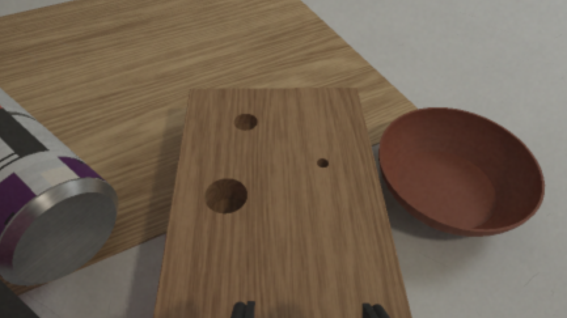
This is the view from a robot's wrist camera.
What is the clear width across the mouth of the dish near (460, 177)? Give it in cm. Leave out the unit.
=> 8
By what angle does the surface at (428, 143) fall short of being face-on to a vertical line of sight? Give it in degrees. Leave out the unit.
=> 47
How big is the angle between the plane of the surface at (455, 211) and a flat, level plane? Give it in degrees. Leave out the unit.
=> 0
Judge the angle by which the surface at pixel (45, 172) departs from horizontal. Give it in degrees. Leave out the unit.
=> 17
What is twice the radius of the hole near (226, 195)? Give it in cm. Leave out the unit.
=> 2
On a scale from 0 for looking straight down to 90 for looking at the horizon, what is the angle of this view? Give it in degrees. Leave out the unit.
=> 40
